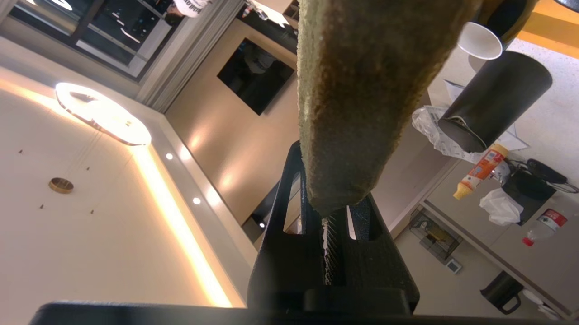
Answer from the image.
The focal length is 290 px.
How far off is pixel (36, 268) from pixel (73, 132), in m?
approximately 1.773 meters

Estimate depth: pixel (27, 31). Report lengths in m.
approximately 3.417 meters

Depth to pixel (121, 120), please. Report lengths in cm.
approximately 248.2 centimeters

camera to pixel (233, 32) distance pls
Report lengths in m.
approximately 4.323 meters

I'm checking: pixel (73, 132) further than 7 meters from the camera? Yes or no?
no

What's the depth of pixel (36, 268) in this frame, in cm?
approximately 191.0 centimeters

